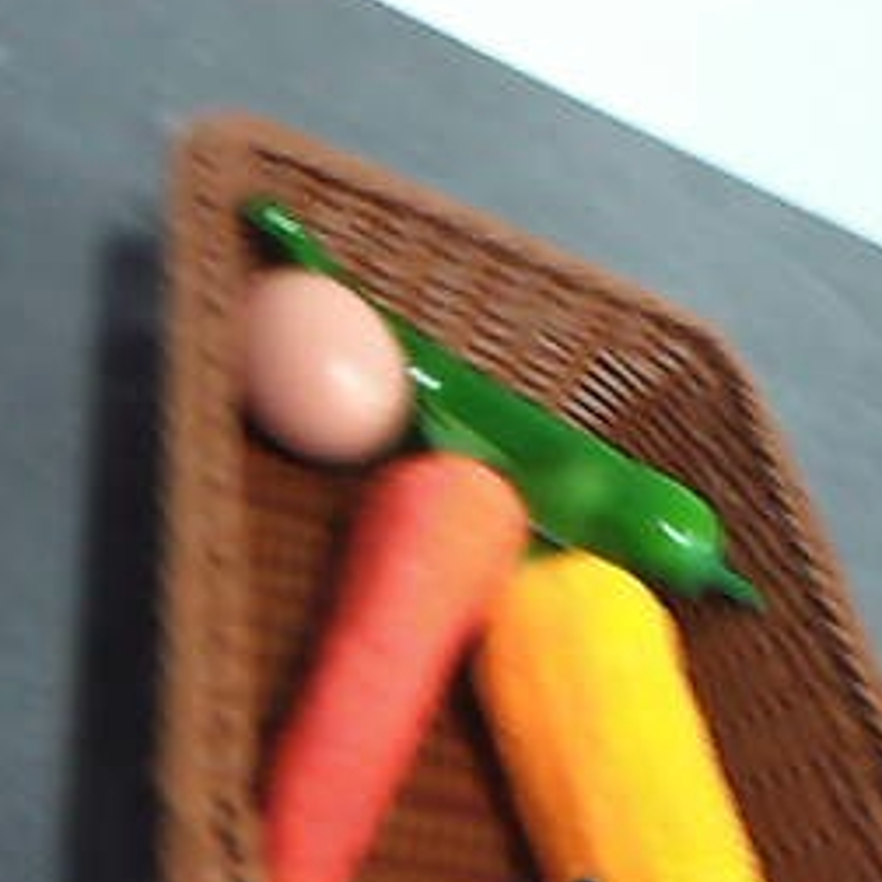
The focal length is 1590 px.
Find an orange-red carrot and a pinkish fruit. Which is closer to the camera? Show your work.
Orange-red carrot: at (390, 677), depth ≈ 34.9 cm
Pinkish fruit: at (323, 362), depth ≈ 41.8 cm
Depths: 34.9 < 41.8
Closer to the camera: orange-red carrot
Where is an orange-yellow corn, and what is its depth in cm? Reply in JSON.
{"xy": [635, 796], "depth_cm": 34.7}
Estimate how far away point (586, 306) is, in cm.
51.0
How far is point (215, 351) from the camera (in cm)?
36.1
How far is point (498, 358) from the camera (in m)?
0.509
